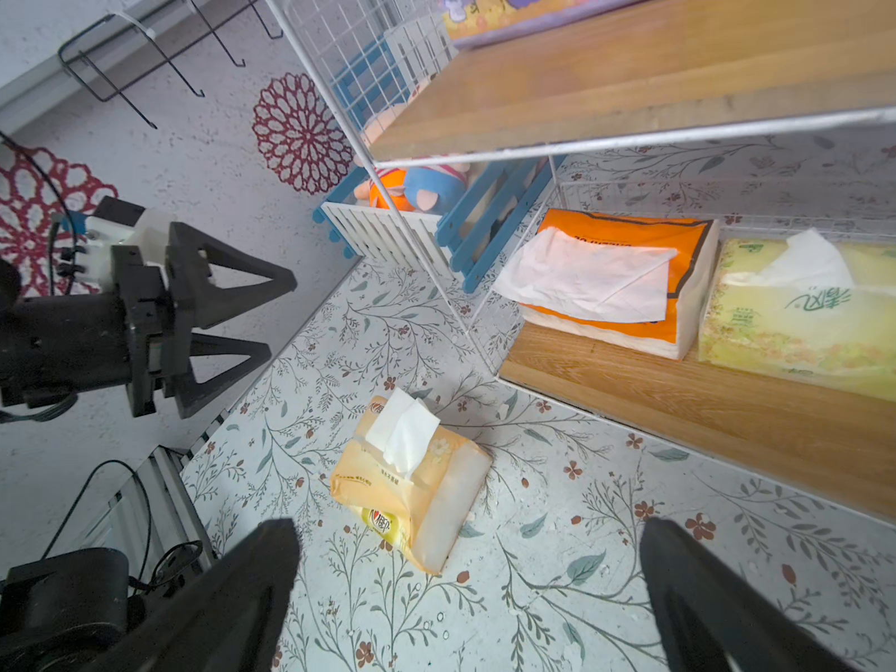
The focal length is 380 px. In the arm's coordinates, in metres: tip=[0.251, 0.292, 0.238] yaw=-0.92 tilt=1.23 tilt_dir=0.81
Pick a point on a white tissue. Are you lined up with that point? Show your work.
White tissue: pixel (403, 428)
Spot straight below the gripper: (607, 638)
Gap right in the image ≈ -0.115 m
Gap up in the image ≈ 0.119 m
Image right, in the arm's axes = (cos(yaw), sin(yaw)) = (cos(-0.92), sin(-0.92)) = (0.606, -0.796)
Image up, in the arm's axes = (-sin(yaw), cos(yaw)) = (0.796, 0.606)
Move = gap right * image right + gap up * image up = -0.115 * (0.606, -0.796) + 0.119 * (0.796, 0.606) = (0.025, 0.164) m
Goal = tip + move = (0.251, 0.292) + (0.025, 0.164) = (0.276, 0.456) m
Length of the move = sqrt(0.025^2 + 0.164^2) = 0.166 m
Lined up (within 0.02 m)? 0.166 >= 0.02, so no
